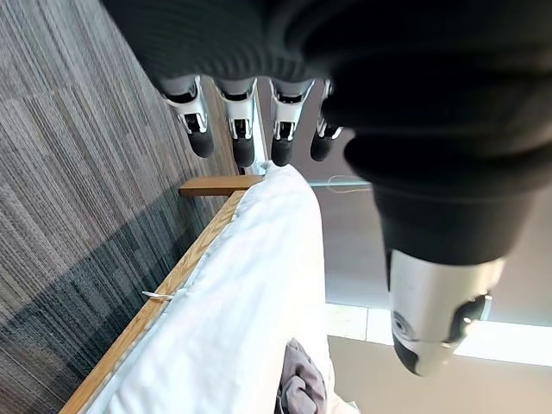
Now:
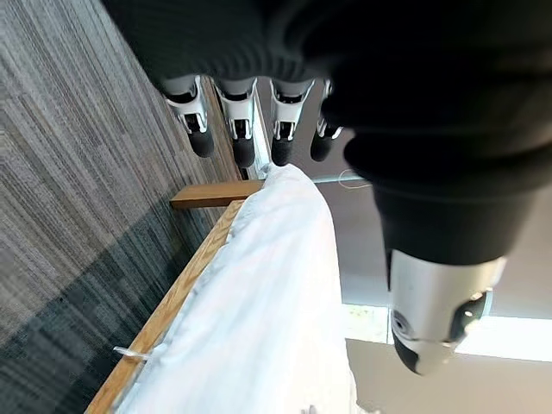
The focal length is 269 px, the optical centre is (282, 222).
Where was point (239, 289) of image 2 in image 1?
[244, 251]
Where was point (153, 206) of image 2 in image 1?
[165, 191]
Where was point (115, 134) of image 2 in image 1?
[140, 125]
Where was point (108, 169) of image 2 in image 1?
[133, 154]
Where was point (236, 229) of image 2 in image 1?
[240, 211]
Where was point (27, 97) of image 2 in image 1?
[77, 88]
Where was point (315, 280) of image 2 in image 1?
[304, 252]
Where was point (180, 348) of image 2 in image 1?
[200, 287]
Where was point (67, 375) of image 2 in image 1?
[88, 326]
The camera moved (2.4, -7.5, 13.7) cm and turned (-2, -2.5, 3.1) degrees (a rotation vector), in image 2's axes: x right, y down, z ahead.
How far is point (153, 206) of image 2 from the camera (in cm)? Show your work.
Same point in image 1: (165, 191)
Lens distortion: small
Without the rotation = (165, 191) rotated by (2, 2.5, -3.1) degrees = (177, 188)
Shift in x = 177 − 153 = 24 px
Pixels from centre = 177 − 282 = -105 px
Depth = (focal length × move right − pixels from centre × move ahead) / shift = (269 × 2.4 − (-105) × 13.7) / 24 = (645.6 − (-1438.5)) / 24 = 2084.1 / 24 = 86.8 cm
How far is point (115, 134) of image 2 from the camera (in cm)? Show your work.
Same point in image 1: (140, 125)
Lens distortion: small
Without the rotation = (140, 125) rotated by (2, 2.5, -3.1) degrees = (148, 124)
Shift in x = 148 − 115 = 33 px
Pixels from centre = 148 − 282 = -134 px
Depth = (focal length × move right − pixels from centre × move ahead) / shift = (269 × 2.4 − (-134) × 13.7) / 33 = (645.6 − (-1835.8)) / 33 = 2481.4 / 33 = 75.2 cm
